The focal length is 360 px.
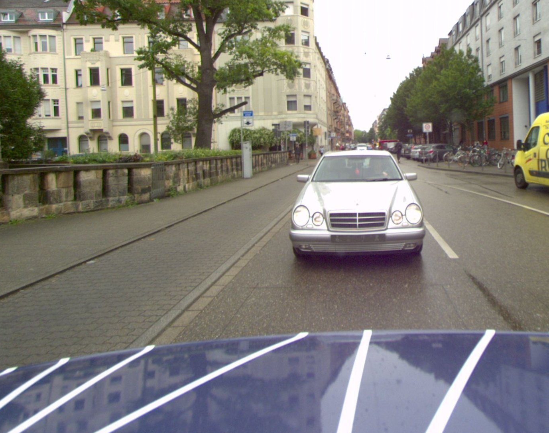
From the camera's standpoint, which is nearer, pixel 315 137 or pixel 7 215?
pixel 7 215

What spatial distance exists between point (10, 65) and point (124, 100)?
30.5 meters

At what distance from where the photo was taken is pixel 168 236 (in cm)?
787

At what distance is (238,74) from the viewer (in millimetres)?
24337

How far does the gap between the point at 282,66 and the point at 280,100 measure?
48.7 ft

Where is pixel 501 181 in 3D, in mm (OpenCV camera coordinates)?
(9447, -1265, 13344)

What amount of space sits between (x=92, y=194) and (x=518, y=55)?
33.0 meters

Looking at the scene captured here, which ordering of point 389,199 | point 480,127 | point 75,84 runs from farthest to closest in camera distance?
point 75,84 > point 480,127 > point 389,199

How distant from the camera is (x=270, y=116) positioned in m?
40.7

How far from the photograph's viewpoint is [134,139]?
44.9m

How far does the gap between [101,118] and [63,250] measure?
41898mm

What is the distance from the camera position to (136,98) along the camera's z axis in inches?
1731

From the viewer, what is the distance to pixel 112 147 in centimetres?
4570

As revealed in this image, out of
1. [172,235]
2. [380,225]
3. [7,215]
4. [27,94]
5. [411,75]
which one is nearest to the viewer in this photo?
[380,225]

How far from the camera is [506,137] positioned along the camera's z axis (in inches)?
1195

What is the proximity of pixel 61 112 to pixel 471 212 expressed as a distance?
48.5m

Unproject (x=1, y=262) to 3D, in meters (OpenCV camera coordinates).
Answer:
(-3.73, 0.54, 6.64)

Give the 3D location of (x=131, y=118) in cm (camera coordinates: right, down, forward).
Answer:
(-1510, -1121, 4457)

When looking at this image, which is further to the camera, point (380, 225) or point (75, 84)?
point (75, 84)

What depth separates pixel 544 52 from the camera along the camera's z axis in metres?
21.5

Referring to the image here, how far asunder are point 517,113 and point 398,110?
2736 centimetres

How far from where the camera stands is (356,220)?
4.32m

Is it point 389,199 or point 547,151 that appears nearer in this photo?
point 389,199
